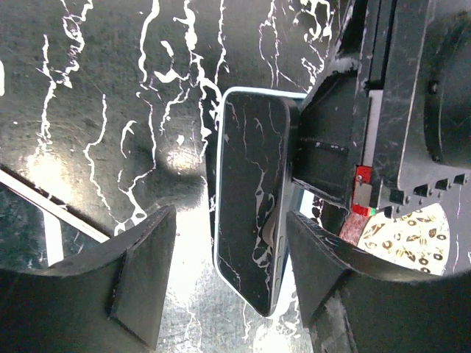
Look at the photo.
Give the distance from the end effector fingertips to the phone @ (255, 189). About 3.0 cm.
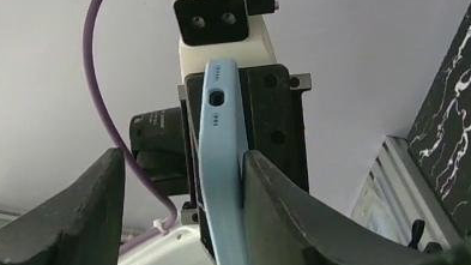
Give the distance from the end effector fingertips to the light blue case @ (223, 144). About 1.3 cm.
